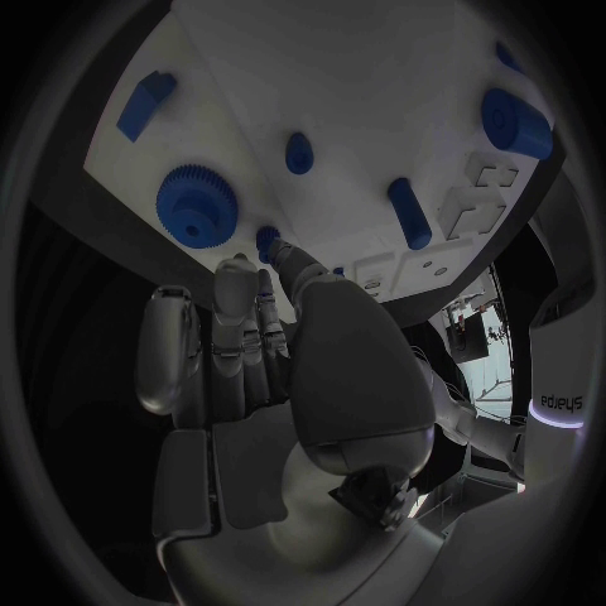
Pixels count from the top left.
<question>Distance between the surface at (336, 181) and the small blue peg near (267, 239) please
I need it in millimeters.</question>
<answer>approximately 68 millimeters</answer>
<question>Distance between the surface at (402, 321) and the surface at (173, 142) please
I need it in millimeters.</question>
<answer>approximately 655 millimeters</answer>
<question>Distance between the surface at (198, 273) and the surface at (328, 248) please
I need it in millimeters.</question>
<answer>approximately 159 millimeters</answer>
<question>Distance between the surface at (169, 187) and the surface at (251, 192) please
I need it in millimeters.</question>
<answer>approximately 57 millimeters</answer>
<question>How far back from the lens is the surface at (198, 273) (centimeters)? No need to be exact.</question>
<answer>approximately 19 centimeters</answer>
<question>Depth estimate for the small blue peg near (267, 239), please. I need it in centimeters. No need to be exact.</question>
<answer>approximately 14 centimeters</answer>
